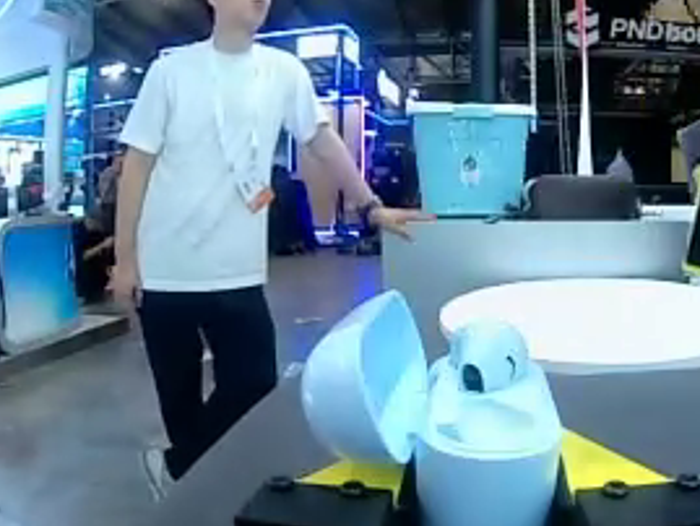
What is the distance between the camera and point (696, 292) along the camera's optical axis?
42.62 inches

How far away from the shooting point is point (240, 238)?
4.206 ft

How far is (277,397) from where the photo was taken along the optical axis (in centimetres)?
64.1

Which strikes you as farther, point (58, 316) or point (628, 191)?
point (58, 316)

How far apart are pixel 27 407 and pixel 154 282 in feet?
5.301

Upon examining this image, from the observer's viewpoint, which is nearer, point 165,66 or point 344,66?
point 165,66

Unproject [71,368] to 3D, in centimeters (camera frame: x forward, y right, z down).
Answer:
(283.3, -163.2, 60.7)

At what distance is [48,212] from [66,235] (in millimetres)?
283

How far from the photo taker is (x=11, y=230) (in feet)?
8.628

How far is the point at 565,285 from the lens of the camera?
128.9cm

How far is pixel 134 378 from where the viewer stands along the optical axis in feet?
8.883

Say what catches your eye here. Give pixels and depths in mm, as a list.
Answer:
- case [464,449]: 87 mm

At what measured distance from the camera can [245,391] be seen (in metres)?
1.349

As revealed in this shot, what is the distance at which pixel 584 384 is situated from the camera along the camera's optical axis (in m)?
0.598

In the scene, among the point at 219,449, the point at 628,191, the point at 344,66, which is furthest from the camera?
the point at 344,66

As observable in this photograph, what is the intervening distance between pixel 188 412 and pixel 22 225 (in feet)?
6.556

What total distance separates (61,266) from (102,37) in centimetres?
436.1

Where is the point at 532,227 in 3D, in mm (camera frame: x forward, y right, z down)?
(1338, 461, -88)
